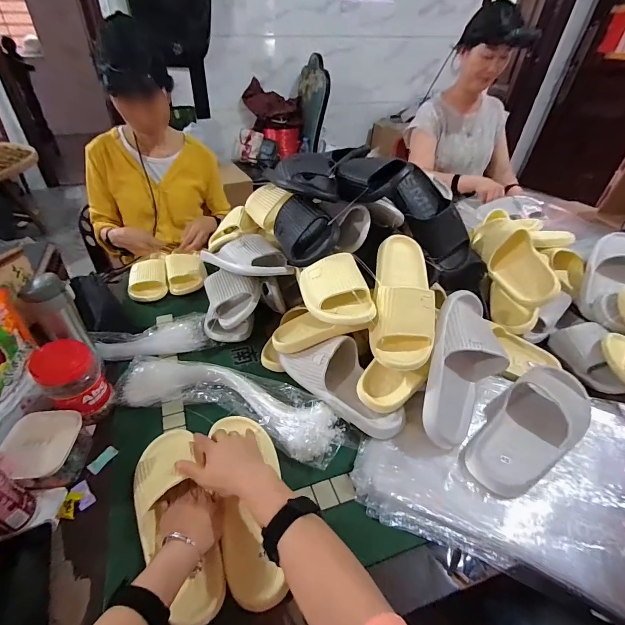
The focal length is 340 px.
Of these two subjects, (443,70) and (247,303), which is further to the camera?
(443,70)

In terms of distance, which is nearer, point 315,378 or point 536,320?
point 315,378

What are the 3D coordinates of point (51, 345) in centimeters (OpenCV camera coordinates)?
(-42.7, 5.6, 51.3)

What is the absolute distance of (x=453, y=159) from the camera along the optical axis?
4.485 feet

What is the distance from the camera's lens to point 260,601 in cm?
36.9

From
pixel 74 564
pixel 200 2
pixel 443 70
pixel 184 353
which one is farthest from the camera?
pixel 200 2

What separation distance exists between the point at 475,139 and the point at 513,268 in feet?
3.01

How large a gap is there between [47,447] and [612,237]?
120.0 cm

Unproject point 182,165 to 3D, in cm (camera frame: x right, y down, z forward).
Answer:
(-41.6, -46.0, 106.9)

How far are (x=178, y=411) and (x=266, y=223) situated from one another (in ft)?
1.39

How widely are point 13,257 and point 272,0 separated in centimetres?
246.6

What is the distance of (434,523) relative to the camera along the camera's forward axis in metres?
0.46

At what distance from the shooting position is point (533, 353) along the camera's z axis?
0.69 metres

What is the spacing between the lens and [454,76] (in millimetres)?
1384

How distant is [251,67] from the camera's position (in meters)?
2.32

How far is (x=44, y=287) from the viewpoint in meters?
0.52

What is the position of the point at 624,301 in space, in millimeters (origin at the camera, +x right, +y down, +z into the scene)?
(605, -16, 711)

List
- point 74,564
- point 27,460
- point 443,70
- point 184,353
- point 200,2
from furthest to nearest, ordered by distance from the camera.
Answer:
point 200,2, point 443,70, point 184,353, point 27,460, point 74,564

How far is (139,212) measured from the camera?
102.4 cm

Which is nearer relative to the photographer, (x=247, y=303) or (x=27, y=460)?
(x=27, y=460)

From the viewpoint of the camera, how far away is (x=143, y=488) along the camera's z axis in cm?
44.8

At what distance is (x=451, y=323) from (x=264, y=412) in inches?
14.12

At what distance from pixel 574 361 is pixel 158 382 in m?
0.82
